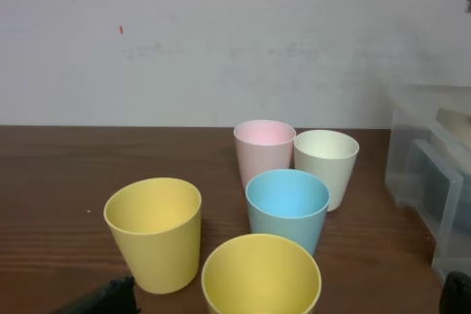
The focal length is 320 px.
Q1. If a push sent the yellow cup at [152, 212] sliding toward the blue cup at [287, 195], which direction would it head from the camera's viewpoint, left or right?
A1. right

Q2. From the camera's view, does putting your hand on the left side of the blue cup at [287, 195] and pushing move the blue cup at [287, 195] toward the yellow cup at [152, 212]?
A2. no

